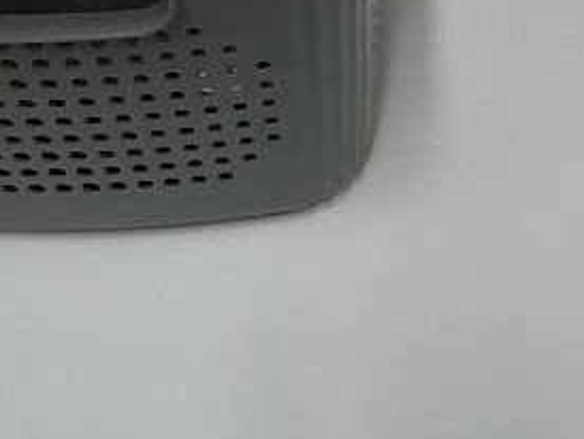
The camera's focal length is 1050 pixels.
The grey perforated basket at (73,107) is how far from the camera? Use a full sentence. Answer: Seen from the camera, the grey perforated basket at (73,107) lies at a depth of 373 mm.
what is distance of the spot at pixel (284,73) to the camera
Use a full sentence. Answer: The photo places the spot at pixel (284,73) at a depth of 366 mm.
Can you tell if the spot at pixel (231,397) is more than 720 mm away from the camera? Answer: no
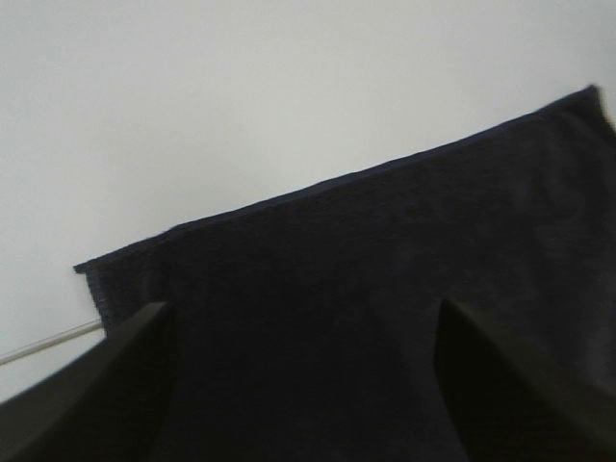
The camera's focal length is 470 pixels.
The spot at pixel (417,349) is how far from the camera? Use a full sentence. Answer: Seen from the camera, the spot at pixel (417,349) lies at a depth of 221 mm.
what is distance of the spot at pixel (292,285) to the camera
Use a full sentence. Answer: The photo places the spot at pixel (292,285) at a depth of 232 mm.
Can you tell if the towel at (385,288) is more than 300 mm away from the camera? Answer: no
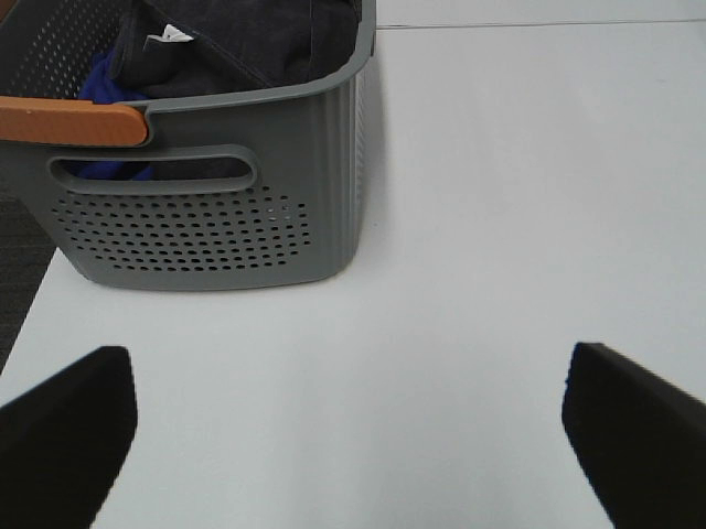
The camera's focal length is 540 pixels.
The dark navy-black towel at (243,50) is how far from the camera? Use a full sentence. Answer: Seen from the camera, the dark navy-black towel at (243,50) lies at a depth of 440 mm.
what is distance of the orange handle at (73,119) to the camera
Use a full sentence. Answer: The photo places the orange handle at (73,119) at a depth of 287 mm.
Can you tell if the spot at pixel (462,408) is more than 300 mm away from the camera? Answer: yes
